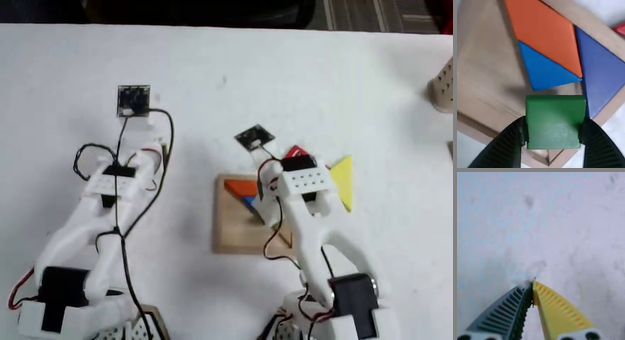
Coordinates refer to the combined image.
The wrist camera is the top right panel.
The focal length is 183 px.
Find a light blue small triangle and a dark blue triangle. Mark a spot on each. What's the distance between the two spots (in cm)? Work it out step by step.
Light blue small triangle: pixel (544, 69), depth: about 11.9 cm
Dark blue triangle: pixel (601, 78), depth: about 12.2 cm
Difference in the image plane: about 3.8 cm
Depth difference = 12.2 - 11.9 = 0.3 cm
Total distance = sqrt(difference in the image plane^2 + depth difference^2) = sqrt(3.8^2 + 0.3^2) = 3.8 cm
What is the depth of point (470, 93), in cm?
13.8
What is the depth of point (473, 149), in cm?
16.1
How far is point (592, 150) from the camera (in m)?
0.10
